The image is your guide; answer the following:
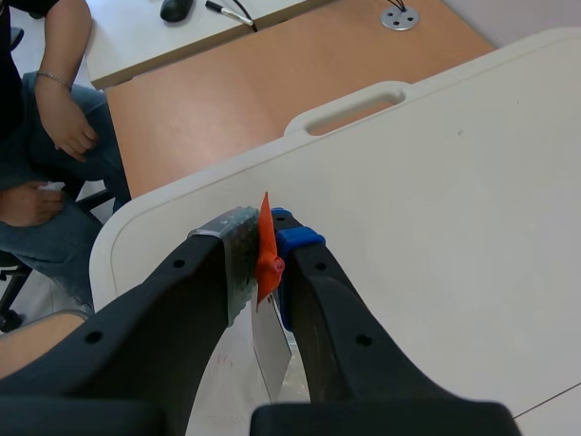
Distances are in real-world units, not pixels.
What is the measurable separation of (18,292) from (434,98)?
148.9 cm

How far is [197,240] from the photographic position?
101 mm

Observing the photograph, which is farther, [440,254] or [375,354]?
[440,254]

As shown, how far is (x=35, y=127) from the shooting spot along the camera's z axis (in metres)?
0.860

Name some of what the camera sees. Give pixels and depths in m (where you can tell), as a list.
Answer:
- plate (270, 347)
- handle cut-out (357, 110): 0.366 m

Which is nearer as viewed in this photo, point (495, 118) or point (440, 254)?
point (440, 254)

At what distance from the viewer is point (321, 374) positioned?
75 millimetres

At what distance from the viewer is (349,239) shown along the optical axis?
294mm

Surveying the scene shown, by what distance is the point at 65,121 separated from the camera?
0.747 meters

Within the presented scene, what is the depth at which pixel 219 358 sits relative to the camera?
0.864 feet

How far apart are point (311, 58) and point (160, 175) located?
0.357m

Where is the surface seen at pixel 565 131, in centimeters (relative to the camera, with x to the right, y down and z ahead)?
(23.8, -7.5, 31.2)

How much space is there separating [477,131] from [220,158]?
41.4 centimetres

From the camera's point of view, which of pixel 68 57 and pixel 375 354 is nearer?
pixel 375 354

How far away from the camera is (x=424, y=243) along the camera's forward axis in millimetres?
284

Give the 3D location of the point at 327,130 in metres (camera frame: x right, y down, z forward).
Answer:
(0.036, -0.084, 0.358)

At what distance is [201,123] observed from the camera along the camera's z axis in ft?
2.184

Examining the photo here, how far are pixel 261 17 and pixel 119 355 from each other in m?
0.828
